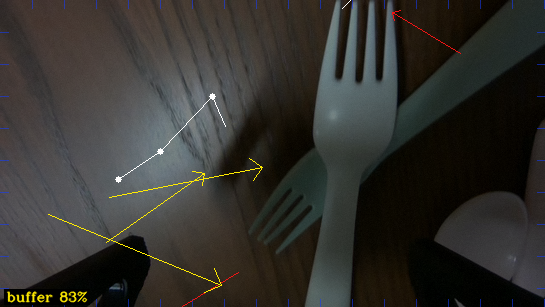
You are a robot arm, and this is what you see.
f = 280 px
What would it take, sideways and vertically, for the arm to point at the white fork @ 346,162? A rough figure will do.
Right by 27 mm, up by 26 mm.
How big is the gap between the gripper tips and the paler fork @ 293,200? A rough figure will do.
27 mm.
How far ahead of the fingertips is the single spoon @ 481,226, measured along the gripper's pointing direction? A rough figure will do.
15 mm.
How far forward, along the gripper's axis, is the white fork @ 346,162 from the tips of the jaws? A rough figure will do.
17 mm.
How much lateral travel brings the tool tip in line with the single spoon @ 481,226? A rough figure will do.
Right by 84 mm.
